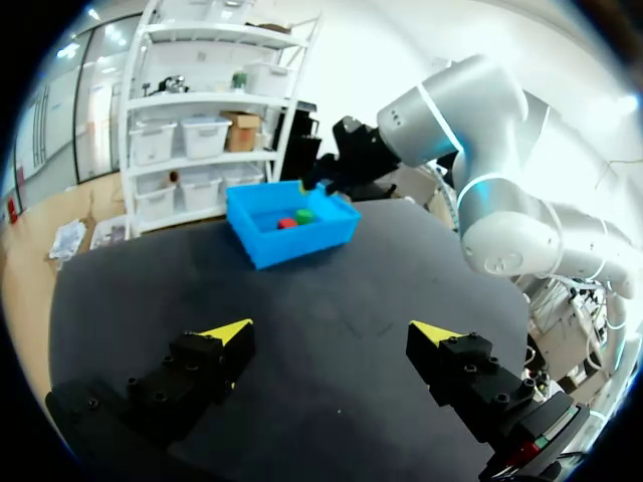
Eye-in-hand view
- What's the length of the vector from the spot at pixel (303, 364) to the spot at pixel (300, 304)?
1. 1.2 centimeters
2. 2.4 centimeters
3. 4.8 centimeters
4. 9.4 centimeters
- 4. 9.4 centimeters
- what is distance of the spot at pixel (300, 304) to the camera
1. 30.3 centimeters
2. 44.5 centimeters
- 1. 30.3 centimeters
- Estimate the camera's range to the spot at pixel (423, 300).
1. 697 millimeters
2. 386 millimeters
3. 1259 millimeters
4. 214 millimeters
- 2. 386 millimeters
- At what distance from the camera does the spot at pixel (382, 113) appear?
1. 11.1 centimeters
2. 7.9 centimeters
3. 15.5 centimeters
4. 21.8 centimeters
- 4. 21.8 centimeters
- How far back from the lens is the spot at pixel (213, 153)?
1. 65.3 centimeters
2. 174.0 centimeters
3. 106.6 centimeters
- 3. 106.6 centimeters
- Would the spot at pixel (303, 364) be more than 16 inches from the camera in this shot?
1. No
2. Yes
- 1. No
